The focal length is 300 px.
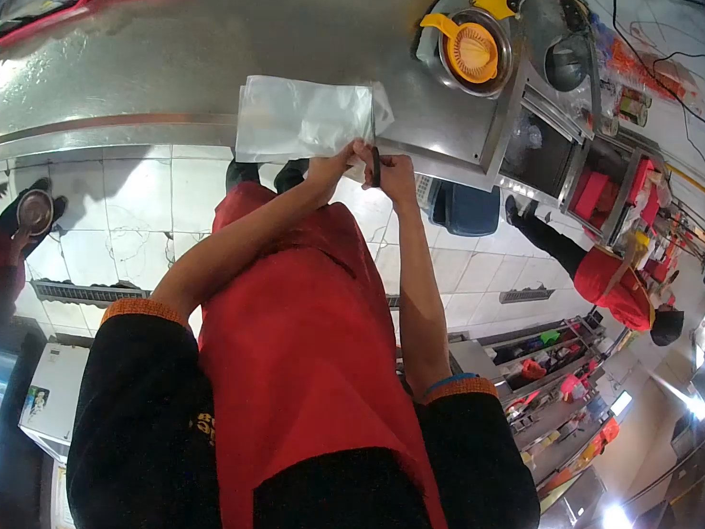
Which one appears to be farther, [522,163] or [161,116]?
[522,163]

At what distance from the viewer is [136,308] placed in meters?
0.246

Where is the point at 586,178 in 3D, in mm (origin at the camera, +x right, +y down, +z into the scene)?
(1457, -527, 1337)

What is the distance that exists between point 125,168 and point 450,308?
253.0 cm

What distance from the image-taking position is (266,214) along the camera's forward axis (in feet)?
1.360

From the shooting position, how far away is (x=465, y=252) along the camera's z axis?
82.66 inches

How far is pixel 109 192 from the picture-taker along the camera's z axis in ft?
3.569

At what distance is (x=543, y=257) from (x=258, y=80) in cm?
294.6

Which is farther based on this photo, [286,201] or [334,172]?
[334,172]

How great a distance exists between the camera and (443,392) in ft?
1.175

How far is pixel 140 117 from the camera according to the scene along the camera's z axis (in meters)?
0.388

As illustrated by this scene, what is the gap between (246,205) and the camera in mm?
518

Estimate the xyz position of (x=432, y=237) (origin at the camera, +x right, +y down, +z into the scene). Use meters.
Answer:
(0.530, -0.178, 1.909)

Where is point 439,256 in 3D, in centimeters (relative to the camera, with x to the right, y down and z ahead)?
(61.6, -5.7, 202.5)

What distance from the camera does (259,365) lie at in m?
0.238

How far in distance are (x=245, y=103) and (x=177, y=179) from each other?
3.250ft

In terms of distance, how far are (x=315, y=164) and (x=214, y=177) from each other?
0.970m

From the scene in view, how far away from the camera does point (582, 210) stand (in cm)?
143.6

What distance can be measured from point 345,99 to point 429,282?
0.360 m

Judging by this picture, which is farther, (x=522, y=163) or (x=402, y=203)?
(x=522, y=163)

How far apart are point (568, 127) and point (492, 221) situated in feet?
1.933
